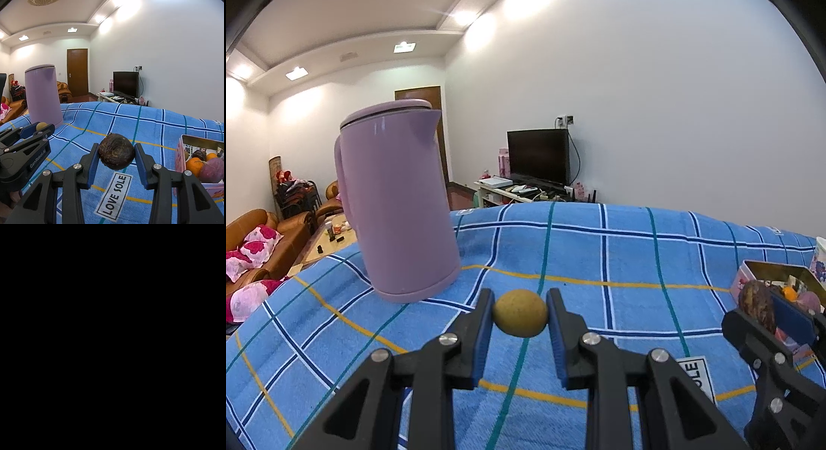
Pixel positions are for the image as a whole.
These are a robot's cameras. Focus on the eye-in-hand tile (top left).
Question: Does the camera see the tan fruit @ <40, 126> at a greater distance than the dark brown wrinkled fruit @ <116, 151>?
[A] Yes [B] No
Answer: [A]

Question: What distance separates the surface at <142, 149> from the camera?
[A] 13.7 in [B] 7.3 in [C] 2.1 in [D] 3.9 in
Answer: [D]

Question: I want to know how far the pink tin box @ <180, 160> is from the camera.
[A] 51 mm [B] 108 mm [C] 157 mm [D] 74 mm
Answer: [C]

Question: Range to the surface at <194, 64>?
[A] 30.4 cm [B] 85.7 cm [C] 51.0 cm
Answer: [B]

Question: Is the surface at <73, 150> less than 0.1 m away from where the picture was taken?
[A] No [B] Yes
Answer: [A]

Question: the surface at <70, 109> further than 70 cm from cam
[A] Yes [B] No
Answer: [B]

